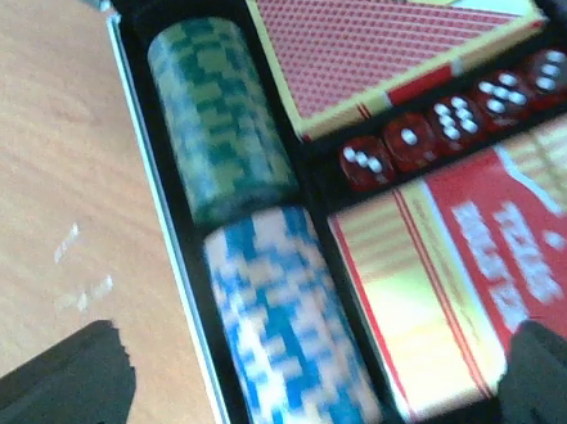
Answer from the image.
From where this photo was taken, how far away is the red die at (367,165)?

Looks like 17.6 centimetres.

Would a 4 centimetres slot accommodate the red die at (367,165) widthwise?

Yes

